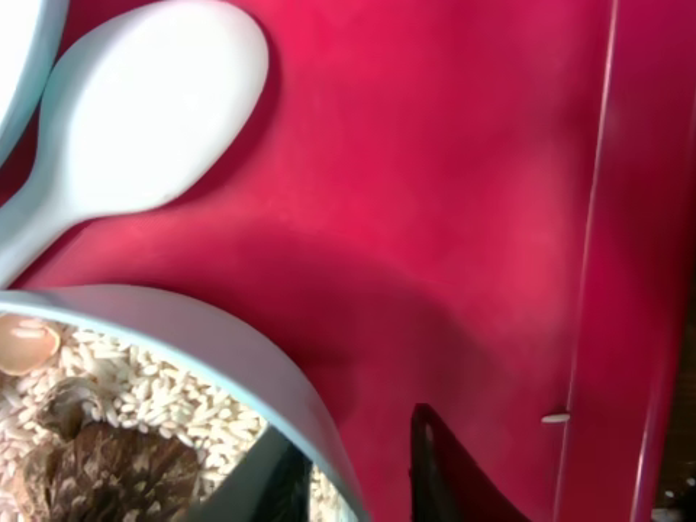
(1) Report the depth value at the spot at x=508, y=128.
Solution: The camera is separated from the spot at x=508, y=128 by 0.101 m.
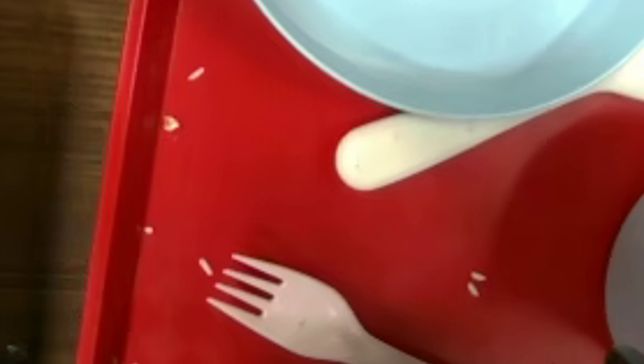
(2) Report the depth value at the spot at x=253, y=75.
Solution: The camera is separated from the spot at x=253, y=75 by 0.240 m.
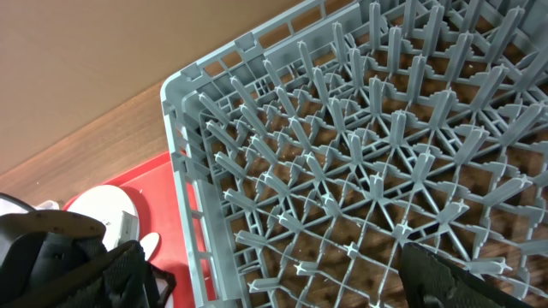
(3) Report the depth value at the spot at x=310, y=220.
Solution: The camera is separated from the spot at x=310, y=220 by 0.365 m.
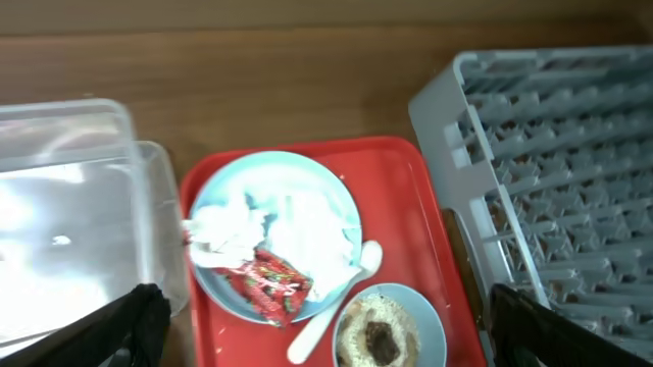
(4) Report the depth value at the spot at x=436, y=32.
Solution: The camera is separated from the spot at x=436, y=32 by 0.531 m.
